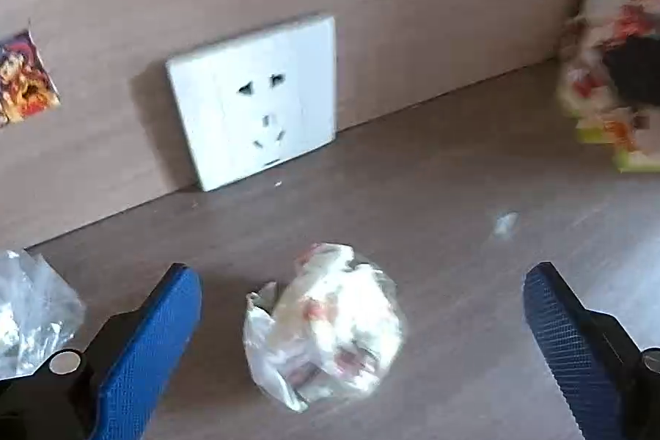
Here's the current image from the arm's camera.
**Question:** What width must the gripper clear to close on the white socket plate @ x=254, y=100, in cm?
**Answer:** About 8.5 centimeters.

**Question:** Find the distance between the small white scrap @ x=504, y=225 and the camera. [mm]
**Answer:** About 234 millimeters.

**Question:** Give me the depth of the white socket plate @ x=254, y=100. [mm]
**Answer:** About 219 millimeters.

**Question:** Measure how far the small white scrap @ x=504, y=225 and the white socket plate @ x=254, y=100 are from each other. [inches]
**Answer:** About 5.8 inches.

